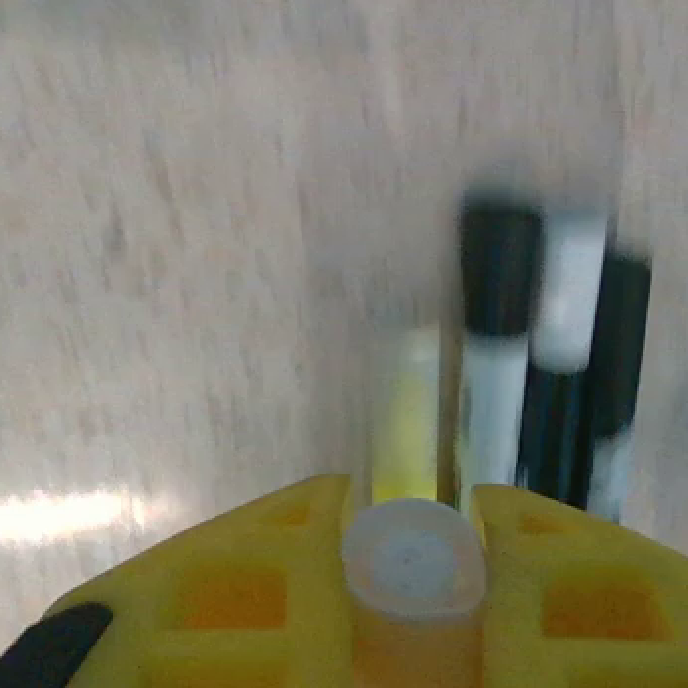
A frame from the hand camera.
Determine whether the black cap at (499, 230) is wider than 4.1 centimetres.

no

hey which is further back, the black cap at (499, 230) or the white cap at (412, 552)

the black cap

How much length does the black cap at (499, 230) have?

2.9 centimetres

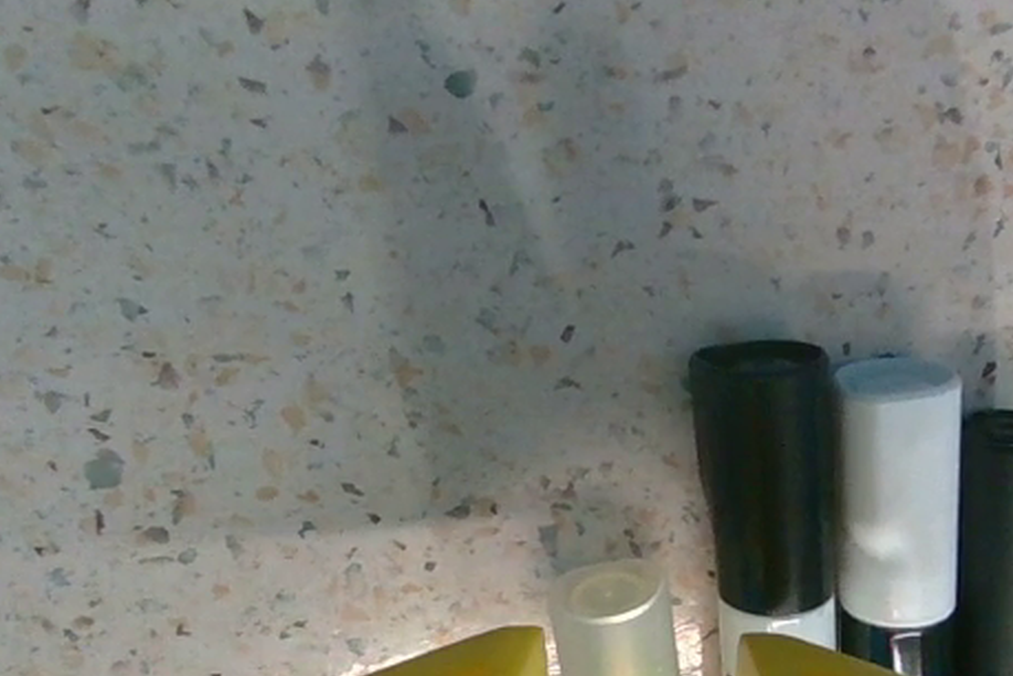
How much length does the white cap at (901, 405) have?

3.3 centimetres

